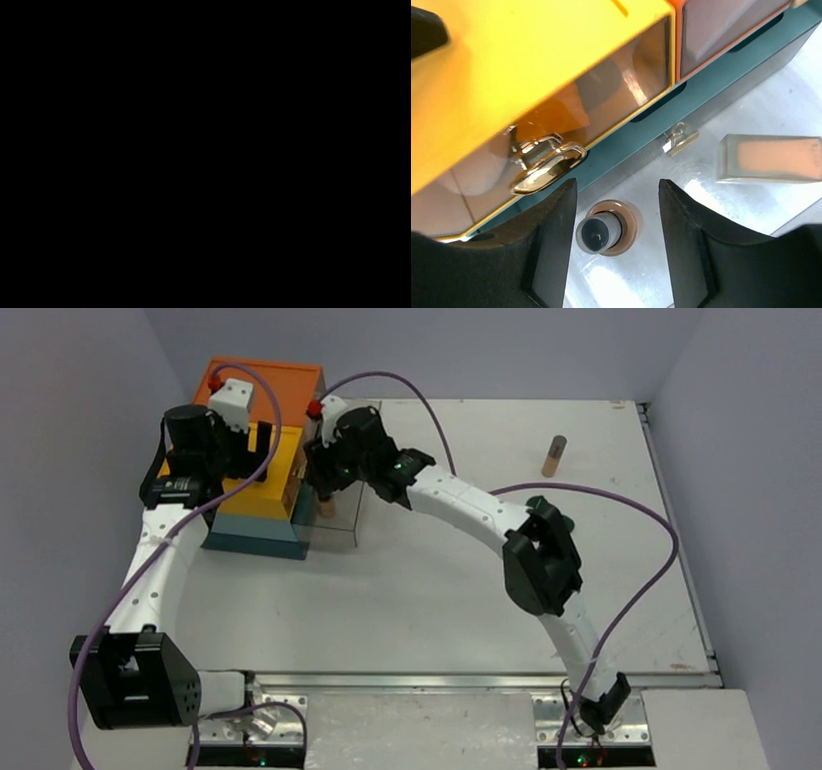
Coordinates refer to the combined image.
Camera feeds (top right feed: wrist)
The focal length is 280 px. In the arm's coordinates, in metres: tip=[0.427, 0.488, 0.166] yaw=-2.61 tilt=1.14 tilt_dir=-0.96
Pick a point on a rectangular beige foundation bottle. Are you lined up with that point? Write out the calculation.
Rectangular beige foundation bottle: pixel (774, 157)
Where the gripper would land, going straight down: (645, 204)
Offset right in the picture ≈ 0.103 m
Offset up in the picture ≈ 0.023 m
Picture right, in the arm's axes = (cos(yaw), sin(yaw)) = (cos(-2.61), sin(-2.61)) = (-0.862, -0.507)
Picture up, in the arm's axes = (-sin(yaw), cos(yaw)) = (0.507, -0.862)
Move = offset right * picture right + offset up * picture up = 0.103 * (-0.862, -0.507) + 0.023 * (0.507, -0.862) = (-0.077, -0.072) m
Goal = tip + move = (0.427, 0.488) + (-0.077, -0.072) = (0.350, 0.416) m
Distance to move = sqrt((-0.077)^2 + (-0.072)^2) = 0.105 m
Lined up (within 0.02 m)? 0.105 >= 0.02, so no
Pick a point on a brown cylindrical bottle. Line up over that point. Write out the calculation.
Brown cylindrical bottle: pixel (606, 231)
Where the gripper would land, going straight down: (645, 204)
Offset right in the picture ≈ -0.003 m
Offset up in the picture ≈ -0.024 m
Picture right, in the arm's axes = (cos(yaw), sin(yaw)) = (cos(-2.61), sin(-2.61)) = (-0.862, -0.507)
Picture up, in the arm's axes = (-sin(yaw), cos(yaw)) = (0.507, -0.862)
Move = offset right * picture right + offset up * picture up = -0.003 * (-0.862, -0.507) + (-0.024) * (0.507, -0.862) = (-0.010, 0.022) m
Goal = tip + move = (0.427, 0.488) + (-0.010, 0.022) = (0.417, 0.510) m
Distance to move = sqrt((-0.010)^2 + 0.022^2) = 0.024 m
Already lined up (within 0.02 m)? 0.024 >= 0.02, so no
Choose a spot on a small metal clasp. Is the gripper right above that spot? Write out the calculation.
Small metal clasp: pixel (679, 140)
Where the gripper would land, going straight down: (645, 204)
Offset right in the picture ≈ 0.041 m
Offset up in the picture ≈ 0.058 m
Picture right, in the arm's axes = (cos(yaw), sin(yaw)) = (cos(-2.61), sin(-2.61)) = (-0.862, -0.507)
Picture up, in the arm's axes = (-sin(yaw), cos(yaw)) = (0.507, -0.862)
Move = offset right * picture right + offset up * picture up = 0.041 * (-0.862, -0.507) + 0.058 * (0.507, -0.862) = (-0.006, -0.071) m
Goal = tip + move = (0.427, 0.488) + (-0.006, -0.071) = (0.421, 0.417) m
Distance to move = sqrt((-0.006)^2 + (-0.071)^2) = 0.071 m
Lined up (within 0.02 m)? 0.071 >= 0.02, so no
